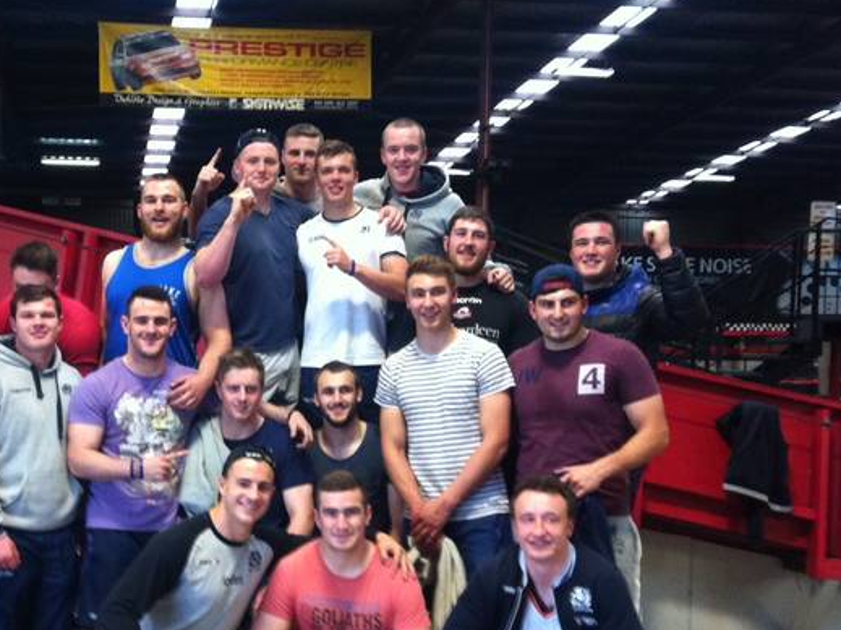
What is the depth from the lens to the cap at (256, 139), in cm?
540.0
